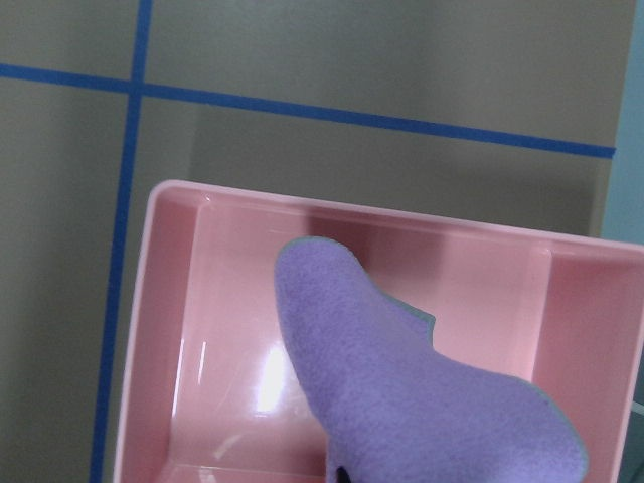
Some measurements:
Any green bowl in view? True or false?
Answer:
False.
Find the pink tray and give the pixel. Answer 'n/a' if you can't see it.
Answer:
[202, 301]
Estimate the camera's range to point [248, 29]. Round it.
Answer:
37 cm.
